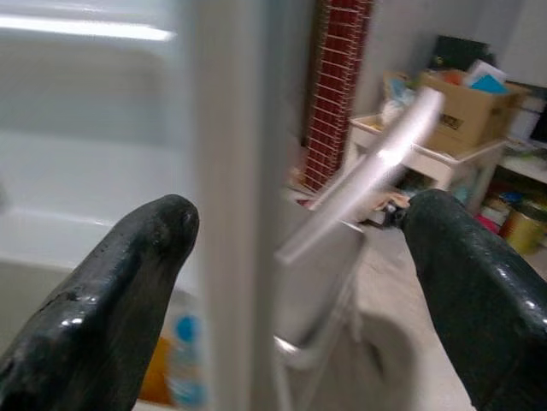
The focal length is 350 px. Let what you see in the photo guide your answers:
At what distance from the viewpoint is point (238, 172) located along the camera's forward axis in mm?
243

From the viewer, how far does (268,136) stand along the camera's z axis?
0.253 metres

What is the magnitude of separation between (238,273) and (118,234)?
22.7cm

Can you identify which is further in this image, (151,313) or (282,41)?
(282,41)

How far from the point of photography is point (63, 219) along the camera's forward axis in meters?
0.380

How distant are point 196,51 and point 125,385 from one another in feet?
0.555

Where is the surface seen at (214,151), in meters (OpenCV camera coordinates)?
(-0.039, -0.033, 0.223)

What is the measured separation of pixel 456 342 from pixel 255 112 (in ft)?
0.616

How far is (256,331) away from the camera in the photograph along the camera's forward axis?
1.190 feet

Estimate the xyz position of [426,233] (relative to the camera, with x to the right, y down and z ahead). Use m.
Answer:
(0.040, 0.008, 0.088)

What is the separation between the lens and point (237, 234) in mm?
270

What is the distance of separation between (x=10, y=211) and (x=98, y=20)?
30.1 cm

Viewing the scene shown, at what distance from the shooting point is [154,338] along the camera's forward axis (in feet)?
0.256

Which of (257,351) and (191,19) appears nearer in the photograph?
(191,19)

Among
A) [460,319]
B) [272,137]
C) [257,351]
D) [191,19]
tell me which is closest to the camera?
[460,319]

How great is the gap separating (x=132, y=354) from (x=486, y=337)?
70mm

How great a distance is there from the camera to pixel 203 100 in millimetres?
199

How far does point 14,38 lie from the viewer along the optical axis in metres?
0.210

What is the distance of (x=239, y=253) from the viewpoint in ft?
0.925

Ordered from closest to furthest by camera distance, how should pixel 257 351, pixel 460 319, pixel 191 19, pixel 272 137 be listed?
pixel 460 319 < pixel 191 19 < pixel 272 137 < pixel 257 351

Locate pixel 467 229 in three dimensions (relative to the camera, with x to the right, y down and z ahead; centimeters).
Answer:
(4.4, 0.6, 7.6)

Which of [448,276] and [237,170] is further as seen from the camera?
[237,170]

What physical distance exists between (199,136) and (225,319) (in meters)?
0.182
